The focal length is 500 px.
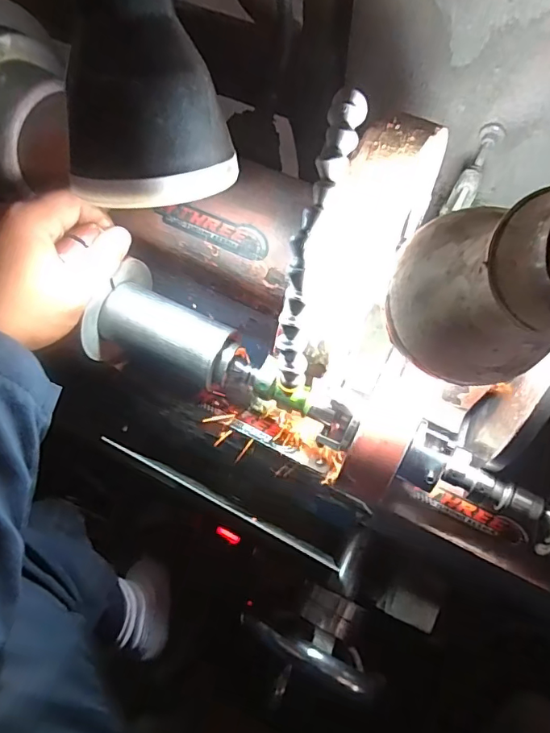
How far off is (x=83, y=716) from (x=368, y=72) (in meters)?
0.615

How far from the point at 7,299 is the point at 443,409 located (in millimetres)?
331

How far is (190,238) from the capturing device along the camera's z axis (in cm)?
36.9

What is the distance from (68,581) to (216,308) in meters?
0.271

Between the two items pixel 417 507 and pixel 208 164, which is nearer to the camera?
pixel 208 164

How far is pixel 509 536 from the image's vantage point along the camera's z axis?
0.344 m

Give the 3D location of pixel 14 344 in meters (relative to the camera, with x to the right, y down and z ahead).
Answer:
(-0.152, -0.013, 0.290)

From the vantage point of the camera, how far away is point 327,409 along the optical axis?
0.336 m

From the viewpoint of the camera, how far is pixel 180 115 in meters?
0.217

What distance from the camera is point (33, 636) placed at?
0.359 m

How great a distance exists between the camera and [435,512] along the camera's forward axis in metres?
0.352

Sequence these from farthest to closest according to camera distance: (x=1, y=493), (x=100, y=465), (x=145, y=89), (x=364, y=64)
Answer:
(x=100, y=465) > (x=364, y=64) > (x=1, y=493) > (x=145, y=89)

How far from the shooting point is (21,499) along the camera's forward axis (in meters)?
0.322

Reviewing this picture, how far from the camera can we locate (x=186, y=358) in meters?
0.341

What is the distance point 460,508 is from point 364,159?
0.245 m

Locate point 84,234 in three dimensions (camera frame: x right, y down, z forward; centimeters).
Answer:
(-12.9, -8.9, 33.6)

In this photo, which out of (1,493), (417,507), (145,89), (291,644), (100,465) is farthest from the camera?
(100,465)

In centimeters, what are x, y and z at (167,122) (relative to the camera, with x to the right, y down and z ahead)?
(-4.7, -10.6, 21.6)

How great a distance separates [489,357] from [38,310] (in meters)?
0.249

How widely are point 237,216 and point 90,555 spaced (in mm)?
423

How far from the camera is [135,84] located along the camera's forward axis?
0.700ft

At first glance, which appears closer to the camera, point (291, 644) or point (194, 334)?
point (194, 334)
